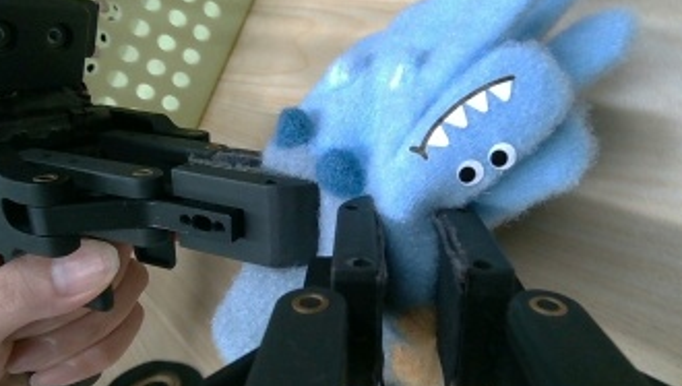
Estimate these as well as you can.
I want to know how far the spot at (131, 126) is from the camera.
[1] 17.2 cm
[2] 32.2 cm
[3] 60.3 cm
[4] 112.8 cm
[1]
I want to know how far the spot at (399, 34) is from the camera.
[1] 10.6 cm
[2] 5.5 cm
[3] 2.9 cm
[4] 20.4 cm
[1]
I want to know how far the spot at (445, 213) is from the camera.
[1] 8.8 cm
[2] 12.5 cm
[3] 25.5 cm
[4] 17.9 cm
[1]
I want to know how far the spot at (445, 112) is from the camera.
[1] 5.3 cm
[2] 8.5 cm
[2]
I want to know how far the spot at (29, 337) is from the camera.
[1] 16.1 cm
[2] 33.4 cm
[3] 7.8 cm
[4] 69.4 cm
[1]
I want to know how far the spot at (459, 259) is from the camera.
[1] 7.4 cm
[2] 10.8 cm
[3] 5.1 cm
[1]
